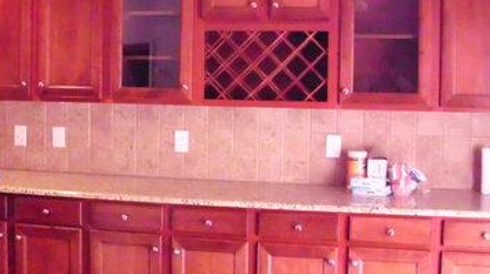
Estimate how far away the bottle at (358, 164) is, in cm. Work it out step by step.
Endpoints: (357, 150), (357, 177)
True span ≈ 15.6 cm
Apparent span = 177 - 150 = 27 px
Focal length ≈ 780 px
Depth = focal length · true span / apparent span = 780 · 15.6 / 27 = 450.7 cm
